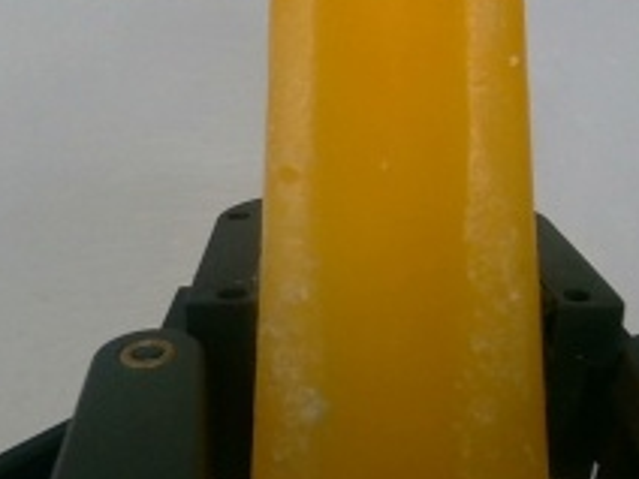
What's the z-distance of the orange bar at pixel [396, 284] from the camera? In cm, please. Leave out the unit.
7.3

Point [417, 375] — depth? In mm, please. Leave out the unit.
70

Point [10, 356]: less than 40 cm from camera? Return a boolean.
true

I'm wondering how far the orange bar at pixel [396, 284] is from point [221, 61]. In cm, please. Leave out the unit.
12.7

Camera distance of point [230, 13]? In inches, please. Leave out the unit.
7.3

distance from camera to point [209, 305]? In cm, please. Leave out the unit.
8.2

